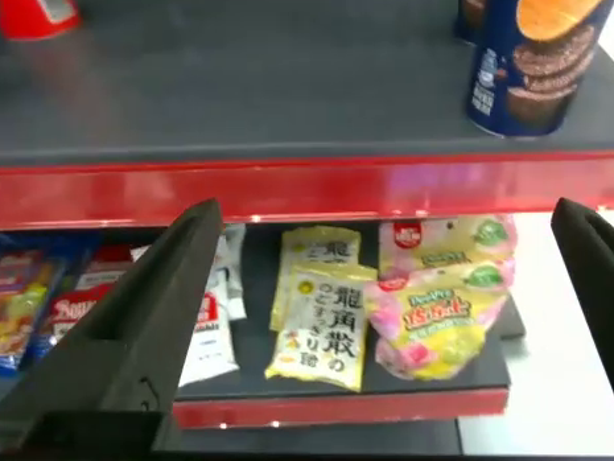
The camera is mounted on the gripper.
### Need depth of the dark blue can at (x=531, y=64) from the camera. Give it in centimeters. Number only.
22.9

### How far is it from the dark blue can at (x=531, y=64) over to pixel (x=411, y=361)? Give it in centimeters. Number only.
43.7

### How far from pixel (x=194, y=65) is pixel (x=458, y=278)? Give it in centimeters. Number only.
35.7

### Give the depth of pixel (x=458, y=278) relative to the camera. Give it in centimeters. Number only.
49.3

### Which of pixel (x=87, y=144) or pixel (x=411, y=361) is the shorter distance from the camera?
pixel (x=87, y=144)

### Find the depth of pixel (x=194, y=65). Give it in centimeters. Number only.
35.8

